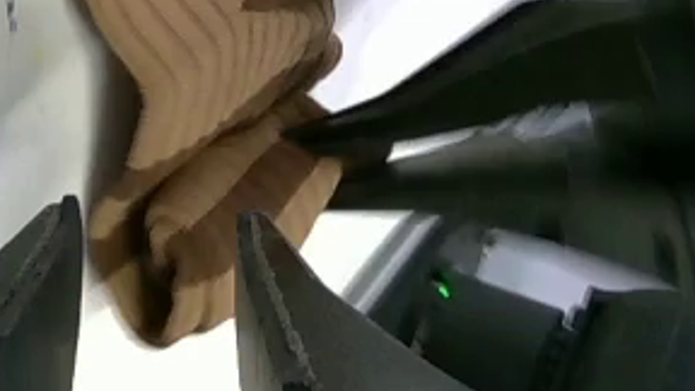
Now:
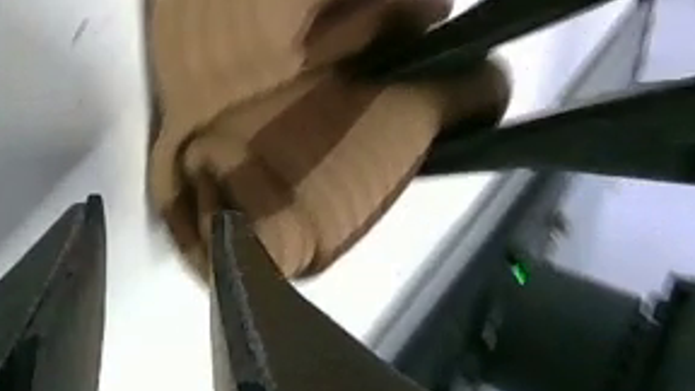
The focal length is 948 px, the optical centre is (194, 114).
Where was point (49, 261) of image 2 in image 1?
on the gripper
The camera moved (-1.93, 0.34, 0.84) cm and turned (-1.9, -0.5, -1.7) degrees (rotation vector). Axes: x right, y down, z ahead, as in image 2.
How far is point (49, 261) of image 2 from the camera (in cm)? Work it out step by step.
Match in image 1: it moves with the camera, so can't triangulate
Estimated depth ≈ 11.6 cm
